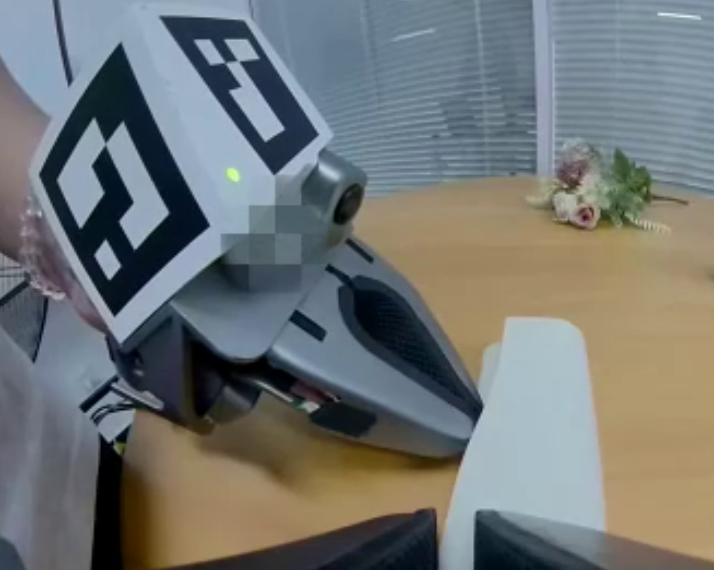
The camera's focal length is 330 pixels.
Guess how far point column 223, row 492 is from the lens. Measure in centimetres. 18.1
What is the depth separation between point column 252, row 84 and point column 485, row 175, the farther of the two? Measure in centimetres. 84.7
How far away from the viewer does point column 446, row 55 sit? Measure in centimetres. 87.9
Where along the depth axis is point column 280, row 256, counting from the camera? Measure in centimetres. 11.4
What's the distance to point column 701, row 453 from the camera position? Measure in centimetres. 9.9
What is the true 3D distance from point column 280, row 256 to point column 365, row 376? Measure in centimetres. 5.2
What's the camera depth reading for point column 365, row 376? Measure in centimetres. 12.0
